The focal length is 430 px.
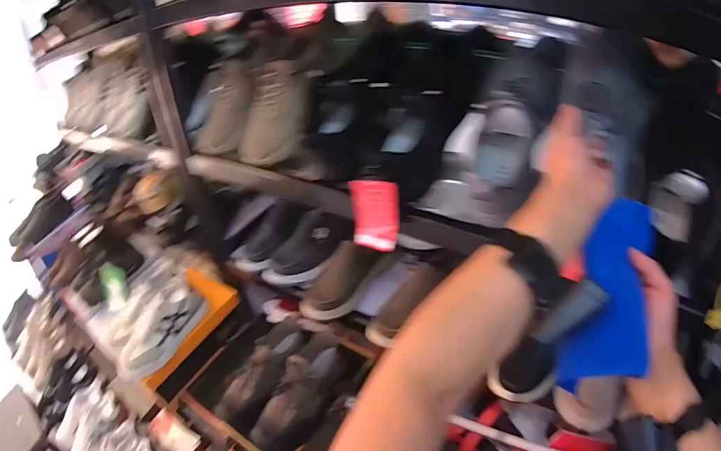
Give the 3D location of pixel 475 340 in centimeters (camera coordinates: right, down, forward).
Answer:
(8.4, 8.4, 29.5)

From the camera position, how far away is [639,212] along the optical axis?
0.352 metres

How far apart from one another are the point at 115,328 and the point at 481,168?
0.901 metres

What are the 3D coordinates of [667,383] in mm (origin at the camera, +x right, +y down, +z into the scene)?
(264, 130, 278)

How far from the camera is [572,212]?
0.342 m

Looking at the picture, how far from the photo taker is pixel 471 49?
63.6cm

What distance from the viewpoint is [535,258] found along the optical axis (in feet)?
1.038

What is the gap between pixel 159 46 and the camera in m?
0.696

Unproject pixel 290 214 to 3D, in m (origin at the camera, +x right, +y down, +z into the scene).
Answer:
(-0.145, -0.024, 0.882)

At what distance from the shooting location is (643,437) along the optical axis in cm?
25.6

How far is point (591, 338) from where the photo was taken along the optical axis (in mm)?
324

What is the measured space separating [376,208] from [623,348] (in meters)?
0.343

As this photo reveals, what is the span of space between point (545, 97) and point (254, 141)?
0.458 meters

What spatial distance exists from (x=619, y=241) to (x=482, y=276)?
15.1 centimetres

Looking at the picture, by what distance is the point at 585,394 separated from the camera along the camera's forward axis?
0.530 metres

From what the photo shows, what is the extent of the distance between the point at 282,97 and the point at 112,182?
0.807 meters

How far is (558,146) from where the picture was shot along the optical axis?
37.6 cm
